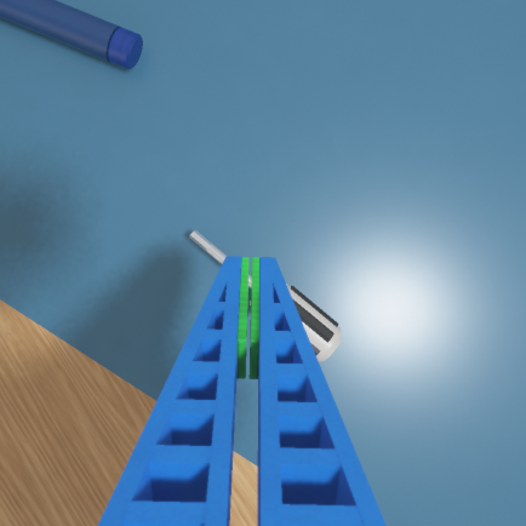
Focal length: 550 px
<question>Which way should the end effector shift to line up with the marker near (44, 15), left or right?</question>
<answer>Left</answer>
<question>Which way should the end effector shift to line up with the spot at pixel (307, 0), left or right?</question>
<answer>Right</answer>
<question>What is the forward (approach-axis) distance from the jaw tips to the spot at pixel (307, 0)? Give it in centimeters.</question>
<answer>About 15.8 centimeters</answer>
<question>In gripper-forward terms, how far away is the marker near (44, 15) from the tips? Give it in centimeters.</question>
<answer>About 13.2 centimeters</answer>
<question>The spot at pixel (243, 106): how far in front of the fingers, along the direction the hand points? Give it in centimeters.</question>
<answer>About 12.7 centimeters</answer>
